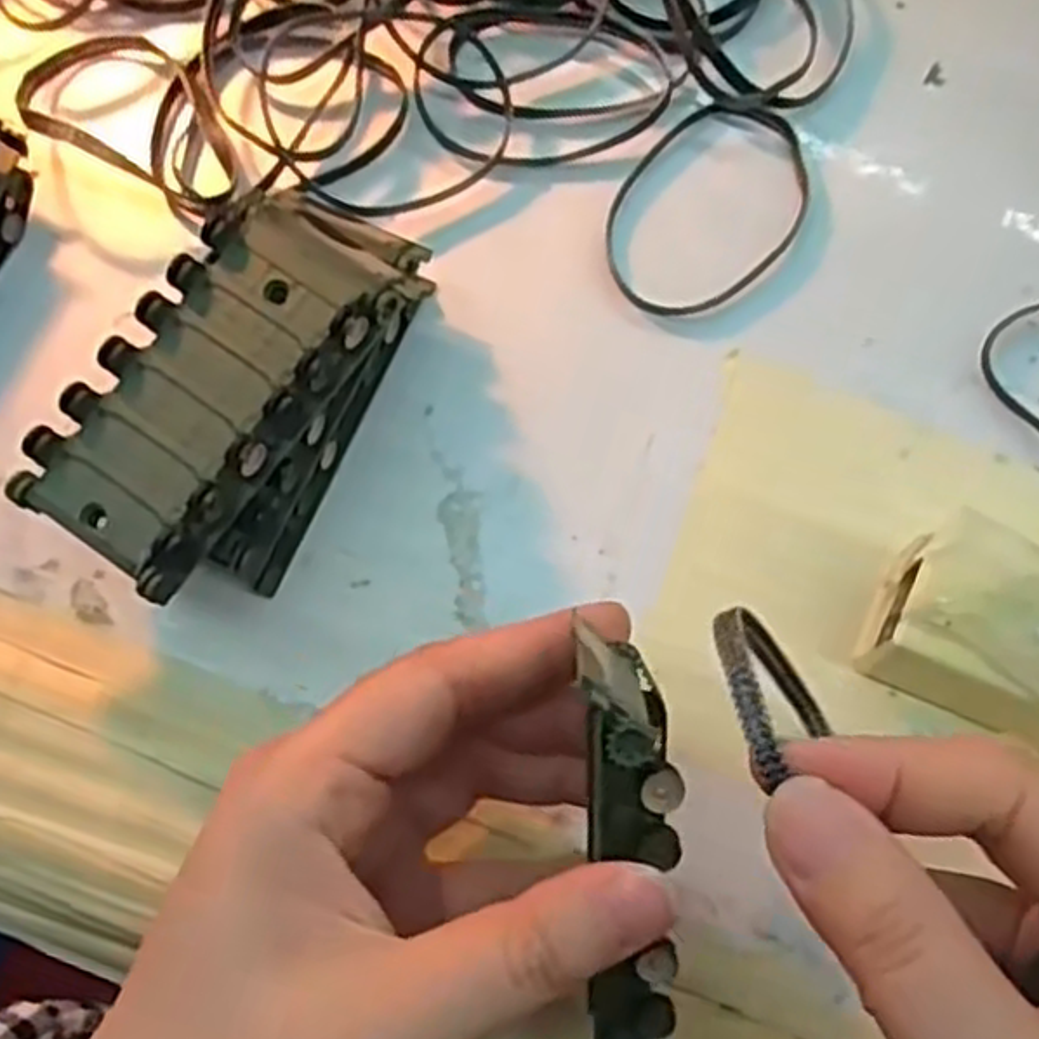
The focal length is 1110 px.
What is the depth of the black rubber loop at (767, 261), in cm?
30.6
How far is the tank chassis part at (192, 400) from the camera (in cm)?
27.2
